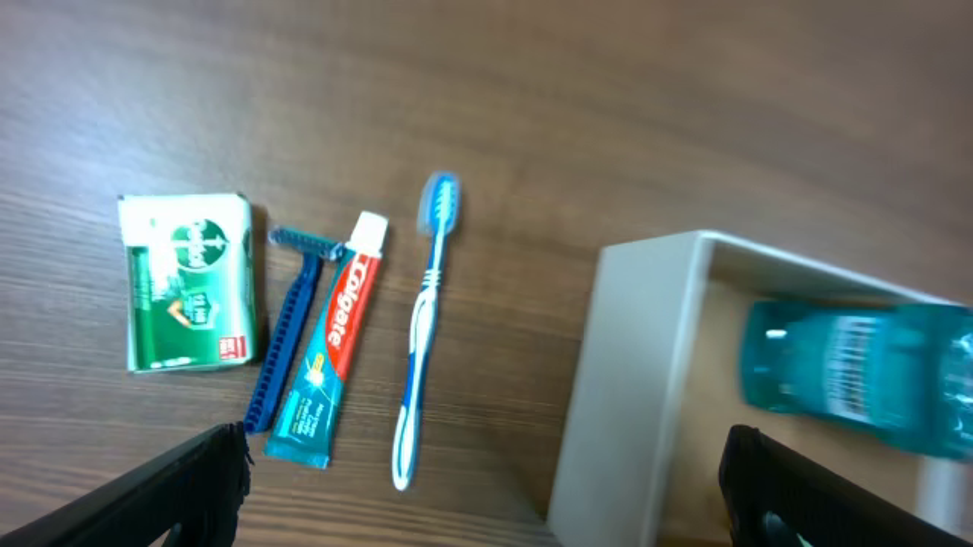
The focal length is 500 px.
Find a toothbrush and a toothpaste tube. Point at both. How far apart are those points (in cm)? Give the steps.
Toothbrush: at (441, 192), depth ≈ 28.7 cm
Toothpaste tube: at (298, 442), depth ≈ 27.4 cm
Gap in the image plane ≈ 16.2 cm
Depth gap = 28.7 - 27.4 = 1.3 cm
Straight-line distance = √(gap in the image plane² + depth gap²) = √(16.2² + 1.3²) = 16.3 cm
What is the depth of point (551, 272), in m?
0.324
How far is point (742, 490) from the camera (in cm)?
8.8
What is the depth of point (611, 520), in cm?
24.2
